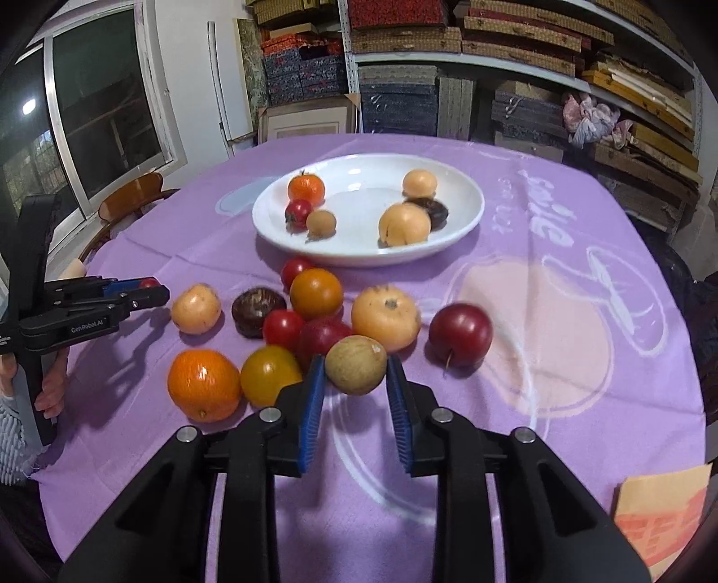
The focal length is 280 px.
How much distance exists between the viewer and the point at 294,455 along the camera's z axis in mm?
61

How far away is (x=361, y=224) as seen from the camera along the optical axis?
286 mm

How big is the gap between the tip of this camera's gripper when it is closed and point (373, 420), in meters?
0.04

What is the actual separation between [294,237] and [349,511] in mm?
248

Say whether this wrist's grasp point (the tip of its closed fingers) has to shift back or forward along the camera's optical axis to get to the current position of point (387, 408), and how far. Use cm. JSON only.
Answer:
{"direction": "forward", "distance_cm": 2.4}

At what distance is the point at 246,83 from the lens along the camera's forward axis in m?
1.19

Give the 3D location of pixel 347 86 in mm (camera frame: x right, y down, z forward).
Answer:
(-38, -1108, 1156)

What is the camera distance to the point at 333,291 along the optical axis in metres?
0.19

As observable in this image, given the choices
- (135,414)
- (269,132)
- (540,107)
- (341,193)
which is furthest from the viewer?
(269,132)

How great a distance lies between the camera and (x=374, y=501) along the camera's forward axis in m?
0.11

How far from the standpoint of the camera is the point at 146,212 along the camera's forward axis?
924 mm

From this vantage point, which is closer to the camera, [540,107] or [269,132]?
[540,107]

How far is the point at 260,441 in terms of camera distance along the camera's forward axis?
0.208ft

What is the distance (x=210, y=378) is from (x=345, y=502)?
99 millimetres

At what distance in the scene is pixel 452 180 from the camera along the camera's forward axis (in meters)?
0.31

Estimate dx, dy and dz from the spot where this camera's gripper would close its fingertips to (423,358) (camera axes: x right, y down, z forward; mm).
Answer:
(45, 5, 46)

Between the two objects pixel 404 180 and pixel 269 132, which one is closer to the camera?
pixel 404 180

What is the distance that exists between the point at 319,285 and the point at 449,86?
4.323ft

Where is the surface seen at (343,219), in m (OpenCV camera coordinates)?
(-0.011, -0.083, 0.297)

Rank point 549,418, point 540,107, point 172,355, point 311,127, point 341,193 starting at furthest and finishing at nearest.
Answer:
point 311,127, point 540,107, point 341,193, point 172,355, point 549,418

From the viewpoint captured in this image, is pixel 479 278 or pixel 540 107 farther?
pixel 540 107

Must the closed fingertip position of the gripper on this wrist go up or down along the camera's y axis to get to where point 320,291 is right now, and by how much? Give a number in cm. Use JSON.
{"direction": "up", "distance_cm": 3.9}

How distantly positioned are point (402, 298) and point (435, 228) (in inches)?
4.87

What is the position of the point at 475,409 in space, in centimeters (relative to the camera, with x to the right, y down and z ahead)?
(7.2, 6.8, 14.4)

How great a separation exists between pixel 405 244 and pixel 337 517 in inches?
8.06

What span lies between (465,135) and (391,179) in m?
1.07

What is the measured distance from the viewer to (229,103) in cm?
118.2
